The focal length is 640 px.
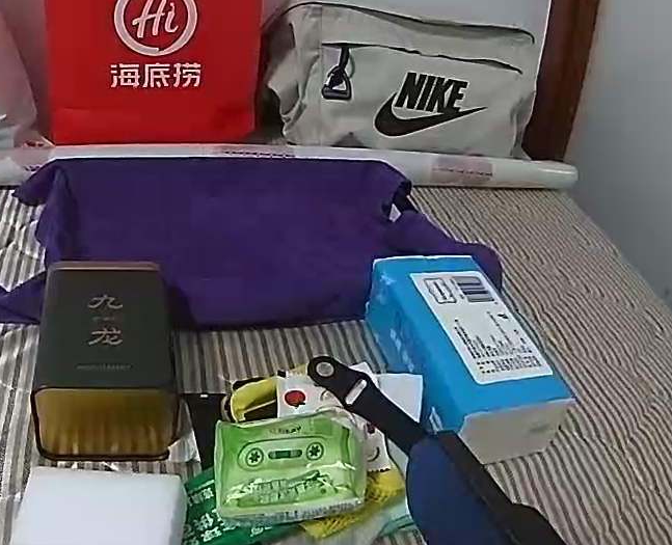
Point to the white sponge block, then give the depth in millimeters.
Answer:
(99, 522), 271 millimeters

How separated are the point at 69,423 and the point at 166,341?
0.072 meters

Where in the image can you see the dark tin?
[105,354]

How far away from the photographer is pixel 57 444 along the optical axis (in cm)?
32.5

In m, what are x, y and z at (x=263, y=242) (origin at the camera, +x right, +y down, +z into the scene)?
(-0.064, -0.026, 0.560)

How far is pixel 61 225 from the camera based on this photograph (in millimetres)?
476

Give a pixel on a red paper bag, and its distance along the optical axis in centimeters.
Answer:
(153, 20), 59.1 centimeters

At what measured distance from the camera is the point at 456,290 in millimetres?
455

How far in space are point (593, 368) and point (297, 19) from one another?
470mm

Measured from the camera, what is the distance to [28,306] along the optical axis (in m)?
0.403

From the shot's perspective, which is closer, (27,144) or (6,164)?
(6,164)

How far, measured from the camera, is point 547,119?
94.6 centimetres

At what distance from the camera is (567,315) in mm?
573

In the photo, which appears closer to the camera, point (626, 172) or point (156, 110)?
point (156, 110)

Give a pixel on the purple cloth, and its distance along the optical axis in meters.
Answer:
(230, 239), 0.554 meters

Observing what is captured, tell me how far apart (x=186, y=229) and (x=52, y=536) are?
1.092ft

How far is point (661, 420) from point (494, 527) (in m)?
0.470

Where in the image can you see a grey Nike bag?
[404,87]

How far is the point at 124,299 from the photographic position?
0.372 metres

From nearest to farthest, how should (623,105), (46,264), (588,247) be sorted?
(46,264), (588,247), (623,105)

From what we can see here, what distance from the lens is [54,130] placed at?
0.627 meters

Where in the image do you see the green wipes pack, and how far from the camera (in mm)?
(292,466), 307 mm

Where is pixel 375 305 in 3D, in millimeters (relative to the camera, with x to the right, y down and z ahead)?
(30, 25, 480)
